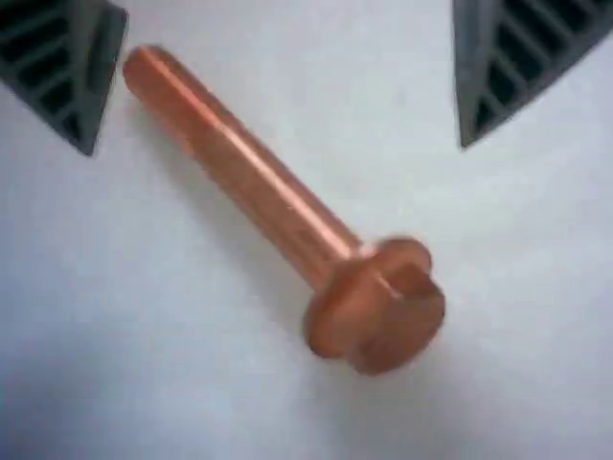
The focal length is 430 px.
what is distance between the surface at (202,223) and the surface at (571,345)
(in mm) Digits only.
142
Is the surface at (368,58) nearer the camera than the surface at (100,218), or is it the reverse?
surface at (368,58)
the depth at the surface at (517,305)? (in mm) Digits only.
155
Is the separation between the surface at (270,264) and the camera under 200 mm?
Yes.
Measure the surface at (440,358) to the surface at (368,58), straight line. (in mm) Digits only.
116
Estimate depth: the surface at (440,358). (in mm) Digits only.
172
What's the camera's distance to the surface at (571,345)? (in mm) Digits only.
159
